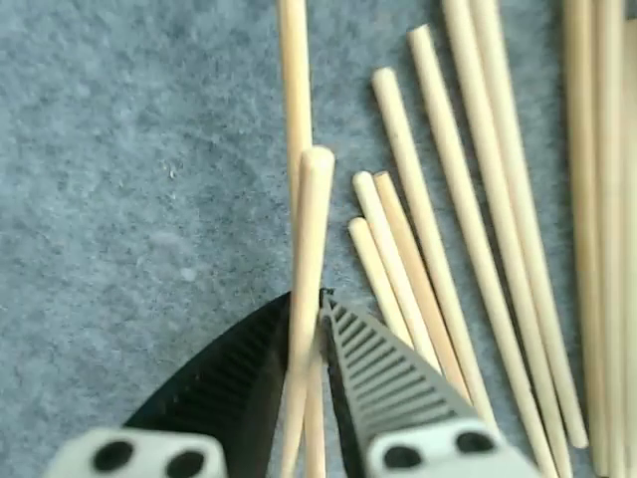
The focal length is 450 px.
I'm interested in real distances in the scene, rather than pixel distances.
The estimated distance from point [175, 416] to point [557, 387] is 5.1 inches.
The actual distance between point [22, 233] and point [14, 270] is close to 0.6 inches.
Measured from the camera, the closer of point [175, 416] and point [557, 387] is point [175, 416].
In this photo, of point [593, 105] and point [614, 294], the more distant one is point [614, 294].
